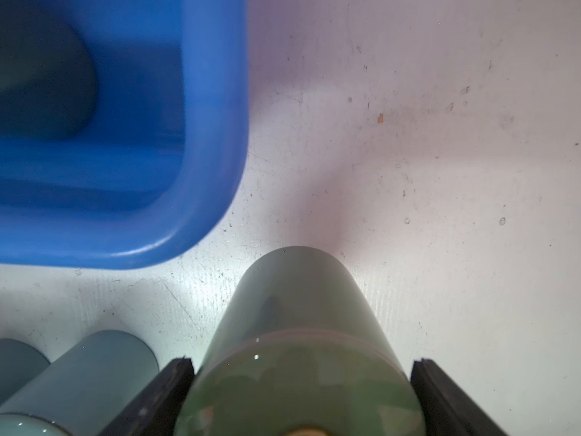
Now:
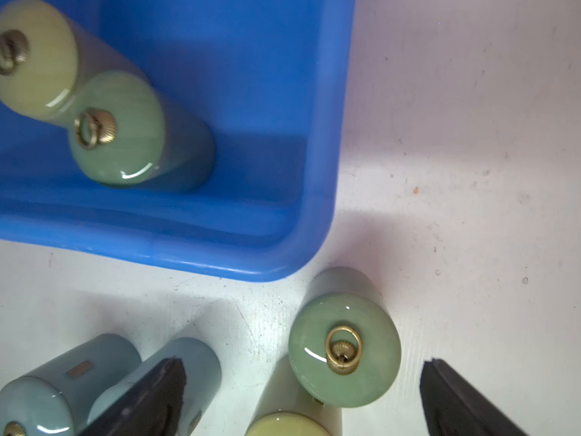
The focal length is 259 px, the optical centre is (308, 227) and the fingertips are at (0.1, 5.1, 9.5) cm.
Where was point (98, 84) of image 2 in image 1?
out of view
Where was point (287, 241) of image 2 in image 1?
[171, 193]
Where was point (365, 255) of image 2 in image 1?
[321, 207]
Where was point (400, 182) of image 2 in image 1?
[360, 108]
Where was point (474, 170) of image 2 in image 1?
[451, 87]
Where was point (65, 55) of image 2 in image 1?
out of view
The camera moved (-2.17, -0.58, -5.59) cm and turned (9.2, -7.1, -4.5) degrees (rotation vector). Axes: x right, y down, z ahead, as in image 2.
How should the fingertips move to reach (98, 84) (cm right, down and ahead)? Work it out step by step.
Match in image 1: out of view, so can't triangulate
Depth ≈ 19.0 cm
Right of the camera ≈ -15.4 cm
Down from the camera ≈ -9.8 cm
From the fingertips = (right, down, depth) − fingertips = (-15.4, -9.8, 19.0) − (0.1, 5.1, 9.5) = (-15.5, -14.9, 9.5) cm
Would closing now pinch that exact spot? no
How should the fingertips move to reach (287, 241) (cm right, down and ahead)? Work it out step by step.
Match in image 1: (171, 193)
Lens distortion: small
Without the rotation = (171, 193) rotated by (-9.2, 7.1, 4.5) degrees = (212, 227)
Parallax in x = 212 − 287 = -75 px
Pixels from centre = 212 − 308 = -96 px
Depth = (focal length × move right − pixels from centre × move ahead) ÷ parallax = (259 × (-2.17) − (-96) × (-5.59)) ÷ (-75) = (-562.03 − 536.64) ÷ (-75) = -1098.67 ÷ (-75) = 14.6 cm
Right of the camera = (x − centre x) × depth ÷ focal length = (287 − 308) × 14.6 ÷ 259 = -1.2 cm
Down from the camera = (y − centre y) × depth ÷ focal length = (241 − 227) × 14.6 ÷ 259 = 0.8 cm
From the fingertips = (right, down, depth) − fingertips = (-1.2, 0.8, 14.6) − (0.1, 5.1, 9.5) = (-1.3, -4.3, 5.1) cm
Would closing now pinch that exact spot? no
